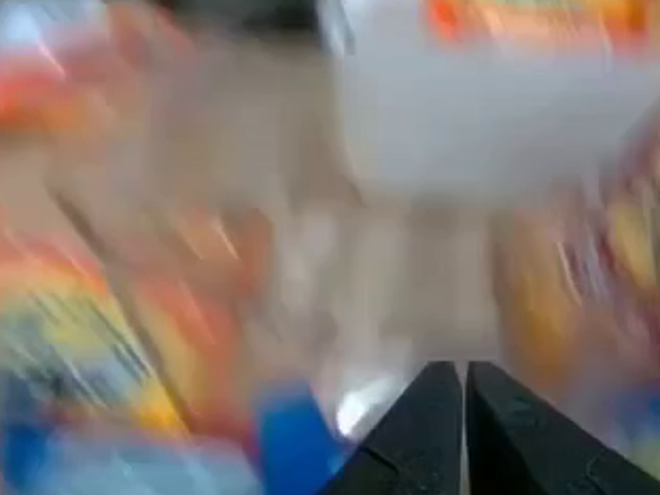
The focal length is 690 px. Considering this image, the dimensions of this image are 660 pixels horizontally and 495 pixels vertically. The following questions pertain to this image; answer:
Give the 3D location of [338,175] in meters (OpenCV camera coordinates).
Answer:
(0.005, -0.037, 0.364)

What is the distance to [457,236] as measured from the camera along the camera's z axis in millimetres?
315

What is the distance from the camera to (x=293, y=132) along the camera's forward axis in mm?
402

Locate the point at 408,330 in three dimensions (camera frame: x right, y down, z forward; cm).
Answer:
(3.1, 3.2, 26.9)

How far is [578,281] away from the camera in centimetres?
21.4

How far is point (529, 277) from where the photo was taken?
9.55 inches

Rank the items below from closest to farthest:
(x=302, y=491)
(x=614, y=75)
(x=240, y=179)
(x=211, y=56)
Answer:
(x=302, y=491), (x=614, y=75), (x=240, y=179), (x=211, y=56)

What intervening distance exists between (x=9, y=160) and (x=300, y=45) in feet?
0.680

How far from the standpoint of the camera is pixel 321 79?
0.457 metres

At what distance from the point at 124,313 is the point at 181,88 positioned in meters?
0.254

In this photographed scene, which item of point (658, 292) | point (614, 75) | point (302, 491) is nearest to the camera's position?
point (302, 491)

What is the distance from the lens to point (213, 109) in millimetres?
432

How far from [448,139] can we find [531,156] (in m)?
0.037

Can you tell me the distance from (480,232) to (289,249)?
88mm

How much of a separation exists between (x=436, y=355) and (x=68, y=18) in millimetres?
280

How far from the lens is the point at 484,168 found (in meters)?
0.309

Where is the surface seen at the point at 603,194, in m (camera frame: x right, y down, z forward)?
(0.095, -0.019, 0.234)

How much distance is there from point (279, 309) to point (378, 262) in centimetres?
5.0

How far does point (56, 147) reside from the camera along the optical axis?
0.400 m

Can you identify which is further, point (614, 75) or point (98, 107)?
point (98, 107)

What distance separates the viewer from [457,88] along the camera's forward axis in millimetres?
287

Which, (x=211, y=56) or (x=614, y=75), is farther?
(x=211, y=56)

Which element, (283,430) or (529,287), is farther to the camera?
(529,287)
